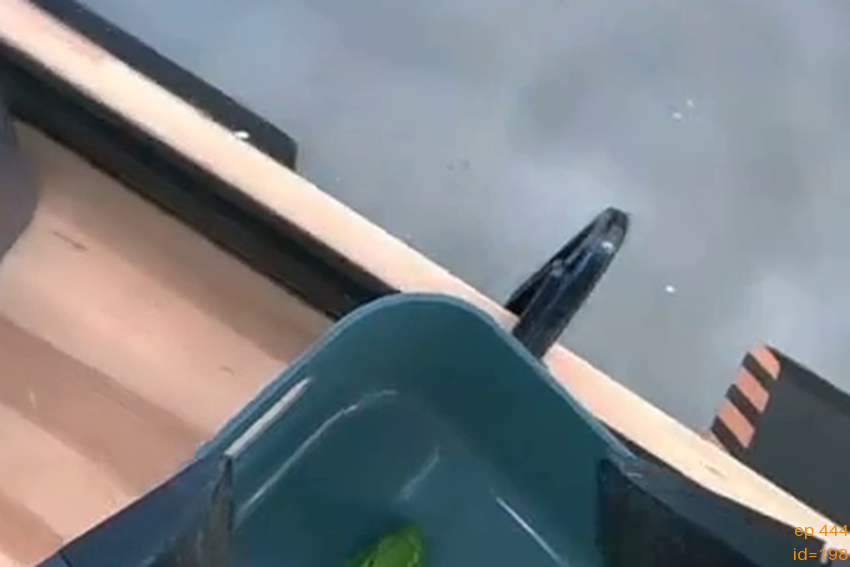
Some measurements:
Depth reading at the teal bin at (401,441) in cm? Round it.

~30 cm

